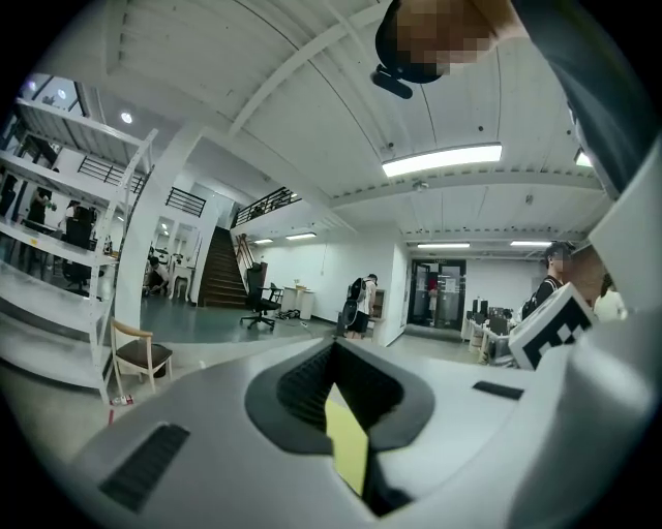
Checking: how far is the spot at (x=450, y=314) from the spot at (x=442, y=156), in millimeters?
4711 millimeters
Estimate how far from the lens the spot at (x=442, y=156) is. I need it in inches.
39.6 inches
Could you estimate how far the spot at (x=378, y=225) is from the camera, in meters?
3.436 meters
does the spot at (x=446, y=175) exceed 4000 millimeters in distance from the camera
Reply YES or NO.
NO
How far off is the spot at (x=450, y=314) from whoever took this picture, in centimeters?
395.3 centimeters
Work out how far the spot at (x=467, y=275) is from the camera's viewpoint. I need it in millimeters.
3857 millimeters
